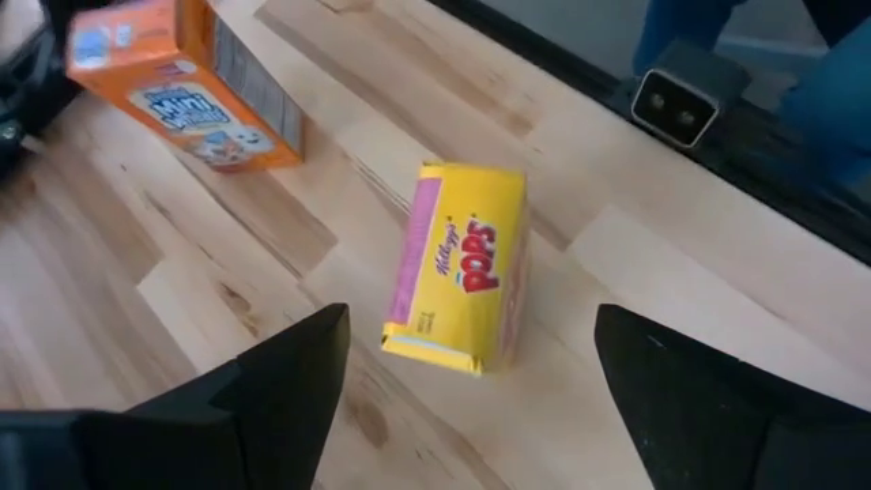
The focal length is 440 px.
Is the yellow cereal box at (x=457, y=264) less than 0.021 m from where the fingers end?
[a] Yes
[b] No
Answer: [b] No
